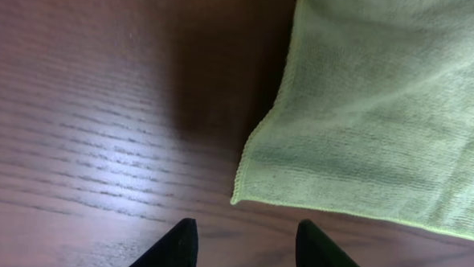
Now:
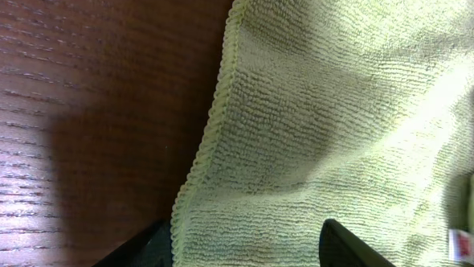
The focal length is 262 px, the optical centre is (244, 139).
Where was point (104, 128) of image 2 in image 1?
[205, 62]
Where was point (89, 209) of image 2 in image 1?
[193, 116]
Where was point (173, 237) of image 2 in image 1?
[244, 143]
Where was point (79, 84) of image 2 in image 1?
[193, 32]
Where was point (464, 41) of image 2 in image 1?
out of view
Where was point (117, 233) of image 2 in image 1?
[208, 136]
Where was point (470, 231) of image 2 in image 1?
out of view
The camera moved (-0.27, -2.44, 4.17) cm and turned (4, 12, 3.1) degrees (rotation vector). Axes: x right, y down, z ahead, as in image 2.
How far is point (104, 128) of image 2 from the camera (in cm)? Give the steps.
In image 1: (205, 62)
Lens distortion: small
Corrected for the turn = (205, 62) rotated by (-4, -12, -3.1) degrees = (144, 82)
Disparity in y = 82 - 128 = -46 px
Pixels from centre = 82 - 139 = -57 px
Depth = (focal length · move down - pixels from centre · move ahead) / disparity = (262 · (-2.44) - (-57) · 4.17) / (-46) = (-639.28 - (-237.69)) / (-46) = -401.59 / (-46) = 8.7 cm
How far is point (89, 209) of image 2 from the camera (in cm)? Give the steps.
In image 1: (193, 116)
Lens distortion: small
Corrected for the turn = (193, 116) rotated by (-4, -12, -3.1) degrees = (132, 138)
Disparity in y = 138 - 209 = -71 px
Pixels from centre = 138 - 139 = -1 px
Depth = (focal length · move down - pixels from centre · move ahead) / disparity = (262 · (-2.44) - (-1) · 4.17) / (-71) = (-639.28 - (-4.17)) / (-71) = -635.11 / (-71) = 8.9 cm
